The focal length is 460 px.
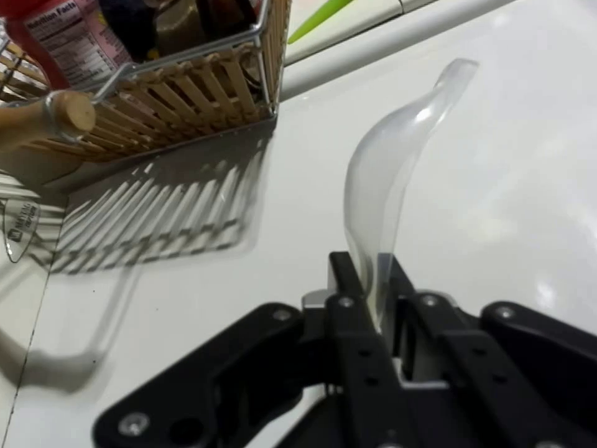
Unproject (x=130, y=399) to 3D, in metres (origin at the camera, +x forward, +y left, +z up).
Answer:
(0.089, 0.033, -0.035)

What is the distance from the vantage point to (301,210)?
0.989 feet

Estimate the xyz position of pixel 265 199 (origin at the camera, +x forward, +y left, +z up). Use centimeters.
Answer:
(32.1, 2.4, 1.7)

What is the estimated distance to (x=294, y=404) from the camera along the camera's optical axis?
0.122m

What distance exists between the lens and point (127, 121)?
326 millimetres

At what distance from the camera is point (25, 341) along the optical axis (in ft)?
1.079

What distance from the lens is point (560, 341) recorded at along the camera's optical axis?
109 millimetres

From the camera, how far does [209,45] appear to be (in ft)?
0.804

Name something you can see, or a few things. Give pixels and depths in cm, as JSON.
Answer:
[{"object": "slatted wooden basket", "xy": [191, 96], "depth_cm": 29.8}]

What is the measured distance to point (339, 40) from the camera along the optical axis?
0.392 m

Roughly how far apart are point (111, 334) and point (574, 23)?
374mm

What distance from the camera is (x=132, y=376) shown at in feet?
0.910

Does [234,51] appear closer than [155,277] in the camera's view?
Yes

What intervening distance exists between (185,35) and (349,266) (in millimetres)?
223

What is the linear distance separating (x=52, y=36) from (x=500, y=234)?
32.2 centimetres

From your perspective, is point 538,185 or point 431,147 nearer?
point 538,185

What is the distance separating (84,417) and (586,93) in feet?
1.165

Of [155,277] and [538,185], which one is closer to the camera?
[538,185]
